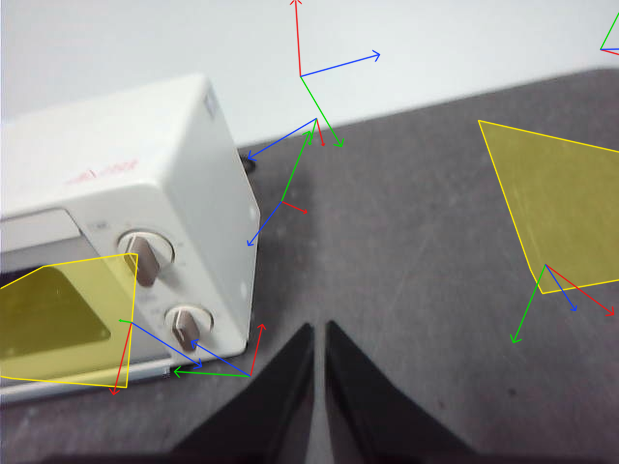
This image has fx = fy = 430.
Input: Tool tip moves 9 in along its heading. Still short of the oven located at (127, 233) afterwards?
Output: No
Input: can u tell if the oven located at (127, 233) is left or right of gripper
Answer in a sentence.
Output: I'd say left.
